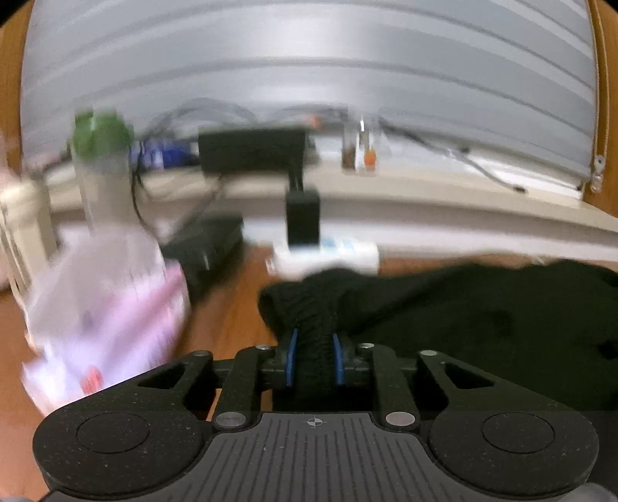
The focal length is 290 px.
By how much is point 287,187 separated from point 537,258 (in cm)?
45.0

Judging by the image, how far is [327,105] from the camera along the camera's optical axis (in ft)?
1.28

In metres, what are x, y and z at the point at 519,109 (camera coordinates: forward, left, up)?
(0.370, -0.372, 0.284)

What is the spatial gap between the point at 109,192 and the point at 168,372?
30.9cm

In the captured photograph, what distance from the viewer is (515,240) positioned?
412 mm

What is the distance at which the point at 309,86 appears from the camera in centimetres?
37.6

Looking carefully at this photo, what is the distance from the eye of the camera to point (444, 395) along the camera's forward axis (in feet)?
0.22

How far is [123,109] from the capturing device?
1.239 feet

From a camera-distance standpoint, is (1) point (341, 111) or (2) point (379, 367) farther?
(1) point (341, 111)

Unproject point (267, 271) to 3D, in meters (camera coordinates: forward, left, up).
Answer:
(0.345, 0.057, -0.007)

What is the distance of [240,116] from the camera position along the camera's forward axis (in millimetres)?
395

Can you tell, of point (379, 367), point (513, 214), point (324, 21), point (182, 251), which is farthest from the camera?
point (513, 214)

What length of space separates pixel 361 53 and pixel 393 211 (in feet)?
0.83

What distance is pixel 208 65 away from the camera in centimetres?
35.4

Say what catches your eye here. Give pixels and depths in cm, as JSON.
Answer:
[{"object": "white power strip", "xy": [327, 257], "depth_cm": 33.2}, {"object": "pale ledge", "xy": [464, 200], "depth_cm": 34.3}, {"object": "small jar", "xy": [358, 148], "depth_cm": 32.7}, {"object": "green lid", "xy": [102, 135], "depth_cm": 23.5}, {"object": "flat black box", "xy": [209, 250], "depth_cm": 27.4}, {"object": "wooden table", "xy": [228, 320], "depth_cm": 26.0}]

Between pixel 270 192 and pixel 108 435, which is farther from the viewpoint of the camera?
pixel 270 192

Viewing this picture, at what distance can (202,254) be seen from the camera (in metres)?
0.27

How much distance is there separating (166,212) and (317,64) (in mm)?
313
